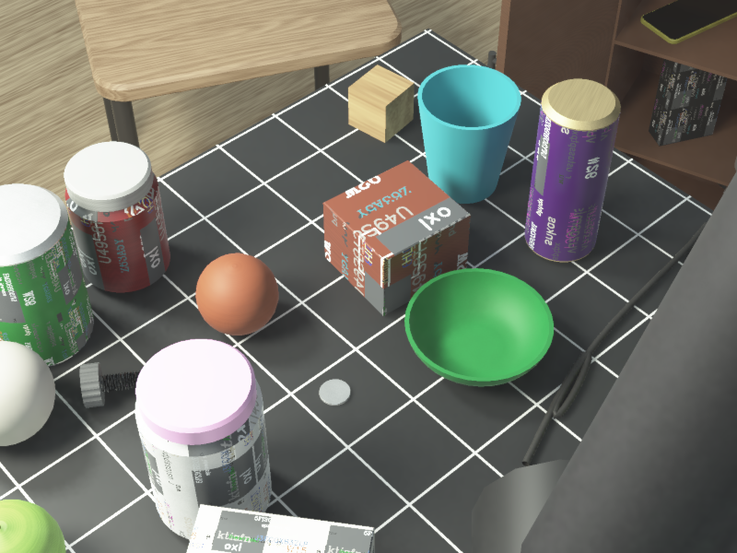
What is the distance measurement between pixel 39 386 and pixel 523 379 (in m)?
0.317

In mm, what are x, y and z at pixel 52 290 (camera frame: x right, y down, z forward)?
(-203, 9, 799)

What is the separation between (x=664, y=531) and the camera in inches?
19.33

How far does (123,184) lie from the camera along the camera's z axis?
830 mm

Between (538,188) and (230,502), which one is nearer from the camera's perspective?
(230,502)

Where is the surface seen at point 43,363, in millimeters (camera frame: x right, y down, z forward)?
(-207, 55, 790)

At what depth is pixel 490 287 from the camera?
872 mm

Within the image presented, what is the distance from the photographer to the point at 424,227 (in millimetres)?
858

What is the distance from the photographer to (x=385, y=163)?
98.8 cm

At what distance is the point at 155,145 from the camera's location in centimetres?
228.5

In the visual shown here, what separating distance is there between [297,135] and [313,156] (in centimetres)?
2.9

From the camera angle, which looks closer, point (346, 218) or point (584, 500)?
point (584, 500)

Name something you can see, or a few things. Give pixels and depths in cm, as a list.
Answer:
- cup [462, 148]: 90.5 cm
- bowl [478, 326]: 86.6 cm

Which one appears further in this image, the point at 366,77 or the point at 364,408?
the point at 366,77

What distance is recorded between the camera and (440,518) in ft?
2.512

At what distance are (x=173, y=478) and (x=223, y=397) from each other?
5.9cm

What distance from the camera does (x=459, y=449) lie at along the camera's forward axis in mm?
801

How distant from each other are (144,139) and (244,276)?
152.3 centimetres
